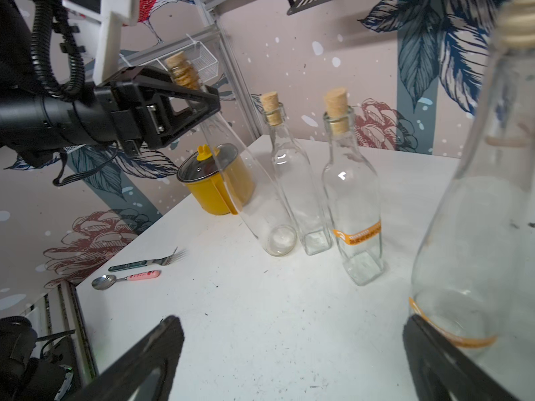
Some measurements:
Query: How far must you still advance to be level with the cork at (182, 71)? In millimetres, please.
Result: Approx. 205mm
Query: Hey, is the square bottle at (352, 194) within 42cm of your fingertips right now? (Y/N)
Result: Y
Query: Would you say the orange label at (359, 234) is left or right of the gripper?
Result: Right
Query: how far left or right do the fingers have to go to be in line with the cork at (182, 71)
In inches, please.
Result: Left: 4.7in
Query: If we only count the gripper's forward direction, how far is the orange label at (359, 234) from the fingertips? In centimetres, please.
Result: Approx. 17.4cm
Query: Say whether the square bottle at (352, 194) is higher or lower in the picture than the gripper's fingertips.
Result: Higher
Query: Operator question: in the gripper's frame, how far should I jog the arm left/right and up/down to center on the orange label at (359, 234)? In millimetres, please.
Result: Right: 82mm; down: 77mm
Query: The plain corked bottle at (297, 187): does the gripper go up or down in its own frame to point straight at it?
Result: Down
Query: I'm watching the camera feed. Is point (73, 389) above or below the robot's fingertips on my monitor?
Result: Below
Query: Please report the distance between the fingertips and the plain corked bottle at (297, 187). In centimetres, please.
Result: Approx. 24.9cm
